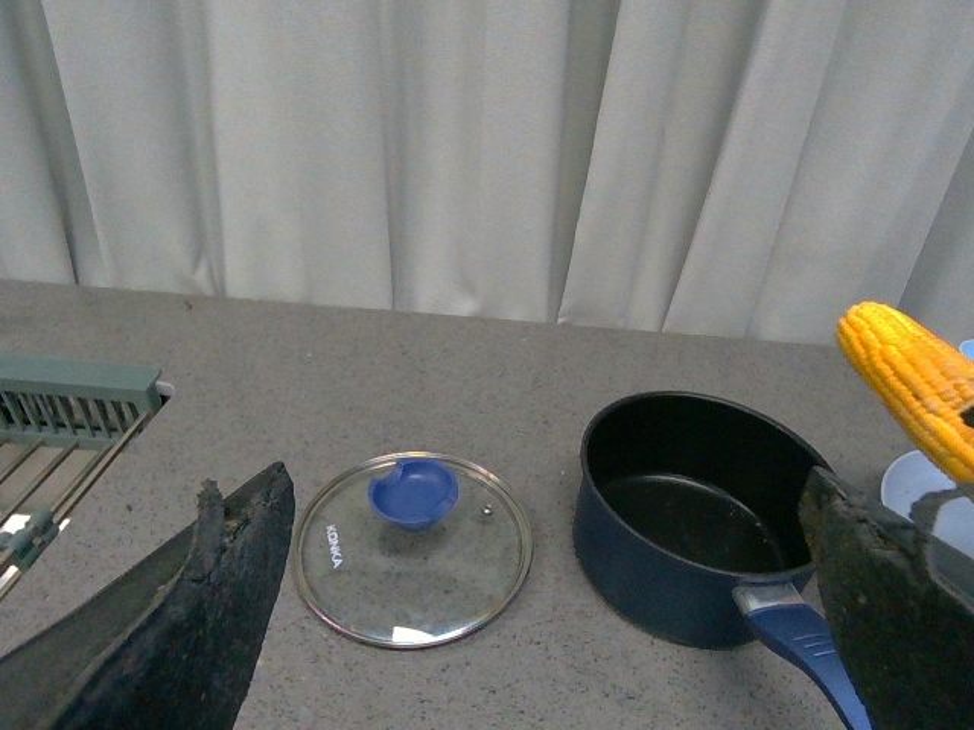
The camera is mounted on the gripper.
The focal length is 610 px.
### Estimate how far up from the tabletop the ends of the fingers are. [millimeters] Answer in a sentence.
The tool tip's height over the tabletop is 282 mm.

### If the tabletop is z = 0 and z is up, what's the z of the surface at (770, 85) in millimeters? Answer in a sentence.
Relative to the tabletop, the height of the surface at (770, 85) is 277 mm.

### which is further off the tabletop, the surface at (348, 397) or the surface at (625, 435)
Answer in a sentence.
The one that's higher is the surface at (625, 435).

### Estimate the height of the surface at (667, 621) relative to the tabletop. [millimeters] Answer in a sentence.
The surface at (667, 621) is 22 mm above the tabletop.

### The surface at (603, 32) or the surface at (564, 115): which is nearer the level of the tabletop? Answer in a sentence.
The one that's lower is the surface at (564, 115).

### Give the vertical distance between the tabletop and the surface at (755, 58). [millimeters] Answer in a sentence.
Measured up from the tabletop, the surface at (755, 58) is at 298 mm.

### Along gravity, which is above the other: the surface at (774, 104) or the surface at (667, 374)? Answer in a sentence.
The one that's higher is the surface at (774, 104).

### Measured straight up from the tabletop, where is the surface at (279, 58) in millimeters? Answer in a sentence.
Relative to the tabletop, the height of the surface at (279, 58) is 269 mm.

